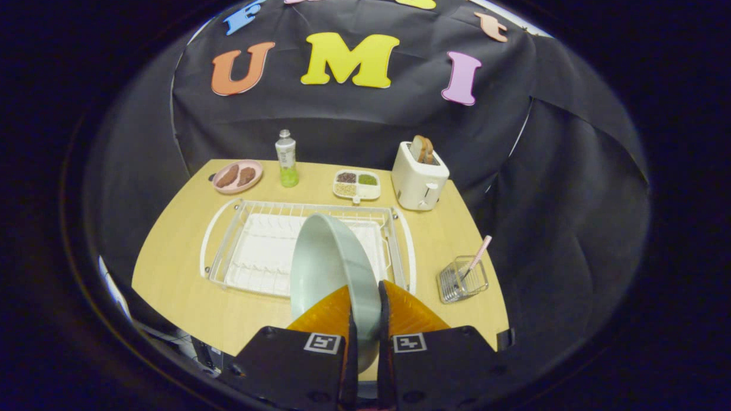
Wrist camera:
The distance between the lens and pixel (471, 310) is 33.8 centimeters.
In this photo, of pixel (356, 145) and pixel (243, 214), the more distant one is pixel (356, 145).
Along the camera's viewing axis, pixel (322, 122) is 68.5 centimeters out.
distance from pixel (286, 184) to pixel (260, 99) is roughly 45.0 centimeters
